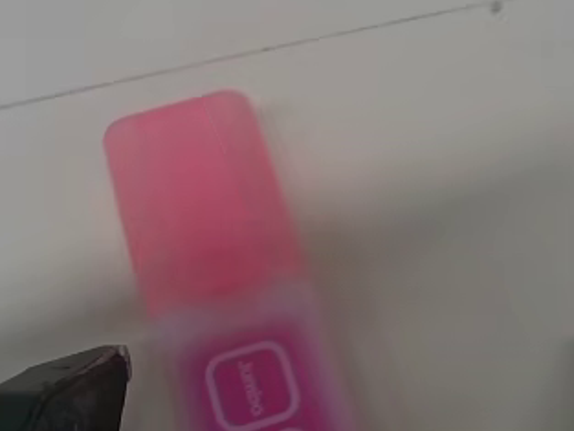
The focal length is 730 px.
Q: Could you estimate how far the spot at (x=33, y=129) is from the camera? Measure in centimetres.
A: 13.2 cm.
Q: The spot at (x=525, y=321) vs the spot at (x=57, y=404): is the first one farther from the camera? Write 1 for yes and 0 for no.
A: 1
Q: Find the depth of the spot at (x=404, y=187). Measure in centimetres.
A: 12.3 cm.
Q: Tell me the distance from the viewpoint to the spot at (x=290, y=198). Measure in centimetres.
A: 12.4 cm.
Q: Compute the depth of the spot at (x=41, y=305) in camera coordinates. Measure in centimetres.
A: 11.6 cm.
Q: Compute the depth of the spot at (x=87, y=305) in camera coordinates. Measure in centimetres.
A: 11.6 cm.
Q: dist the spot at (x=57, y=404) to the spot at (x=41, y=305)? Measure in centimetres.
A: 4.3 cm.
